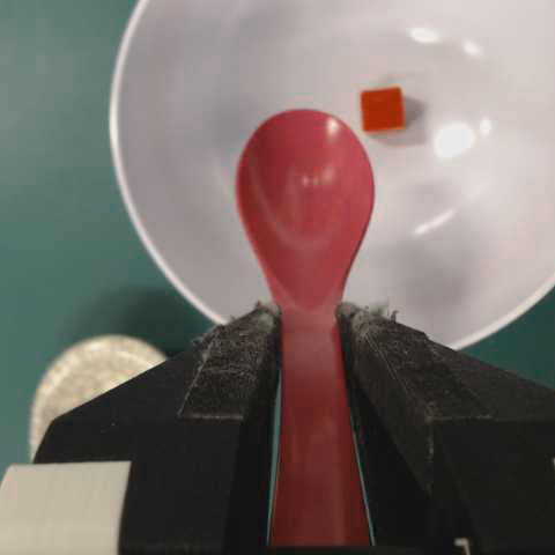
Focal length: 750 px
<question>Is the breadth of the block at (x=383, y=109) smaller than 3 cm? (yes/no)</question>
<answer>yes</answer>
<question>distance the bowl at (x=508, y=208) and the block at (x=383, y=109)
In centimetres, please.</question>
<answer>Around 6 cm, point to point.</answer>
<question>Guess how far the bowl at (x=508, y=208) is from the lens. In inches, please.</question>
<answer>10 in from the camera.</answer>
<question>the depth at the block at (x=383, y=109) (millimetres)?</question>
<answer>Roughly 265 mm from the viewpoint.</answer>
